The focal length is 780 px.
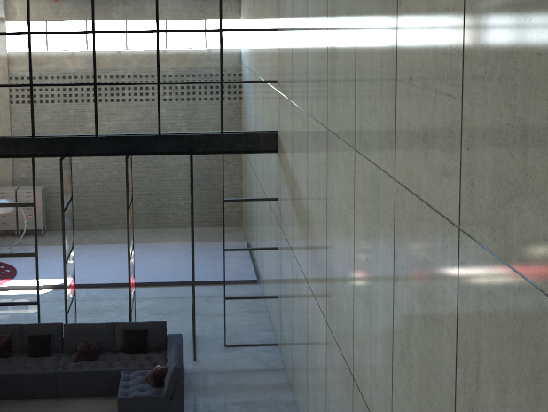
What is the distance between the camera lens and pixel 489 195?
4.33m

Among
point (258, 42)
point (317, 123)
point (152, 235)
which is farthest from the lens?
point (152, 235)

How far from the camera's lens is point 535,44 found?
12.0 feet

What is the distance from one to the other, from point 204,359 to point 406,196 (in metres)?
8.60

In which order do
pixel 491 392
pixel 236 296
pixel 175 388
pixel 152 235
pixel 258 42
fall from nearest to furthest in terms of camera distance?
1. pixel 491 392
2. pixel 175 388
3. pixel 258 42
4. pixel 236 296
5. pixel 152 235

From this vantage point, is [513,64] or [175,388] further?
[175,388]

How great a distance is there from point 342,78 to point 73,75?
21.1 feet

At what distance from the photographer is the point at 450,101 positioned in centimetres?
485

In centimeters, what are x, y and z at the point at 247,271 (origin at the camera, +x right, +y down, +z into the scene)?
(-47, 113, 1401)

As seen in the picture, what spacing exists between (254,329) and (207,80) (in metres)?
4.53

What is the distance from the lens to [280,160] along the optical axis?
1315 cm

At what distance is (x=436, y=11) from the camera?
16.4 feet

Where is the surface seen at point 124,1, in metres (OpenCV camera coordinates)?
(-2.50, -3.42, 12.63)

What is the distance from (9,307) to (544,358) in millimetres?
11509

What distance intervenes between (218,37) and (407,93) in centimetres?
776

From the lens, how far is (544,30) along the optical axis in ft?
11.7

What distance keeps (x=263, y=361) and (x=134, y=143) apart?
432 cm

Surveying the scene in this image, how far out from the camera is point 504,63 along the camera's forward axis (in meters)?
4.02

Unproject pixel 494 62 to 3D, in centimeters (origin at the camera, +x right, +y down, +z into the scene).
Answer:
(116, -76, 415)

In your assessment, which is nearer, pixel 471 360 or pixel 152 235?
pixel 471 360

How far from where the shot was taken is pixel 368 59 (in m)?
6.83

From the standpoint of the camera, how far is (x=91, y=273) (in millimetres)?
17742

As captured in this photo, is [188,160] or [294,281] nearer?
[294,281]
